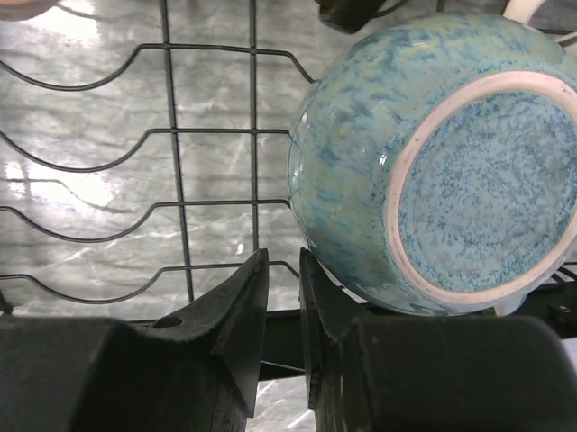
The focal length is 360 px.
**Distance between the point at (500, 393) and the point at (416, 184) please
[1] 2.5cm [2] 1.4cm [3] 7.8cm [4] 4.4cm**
3

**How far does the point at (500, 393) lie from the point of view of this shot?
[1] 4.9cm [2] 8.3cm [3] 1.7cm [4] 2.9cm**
4

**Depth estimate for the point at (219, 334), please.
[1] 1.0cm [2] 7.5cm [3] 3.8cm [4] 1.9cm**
2

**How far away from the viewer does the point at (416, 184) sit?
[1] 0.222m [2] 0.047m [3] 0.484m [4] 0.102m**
4

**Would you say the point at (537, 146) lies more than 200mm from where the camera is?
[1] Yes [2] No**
2

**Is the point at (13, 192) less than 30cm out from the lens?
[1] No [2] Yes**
2

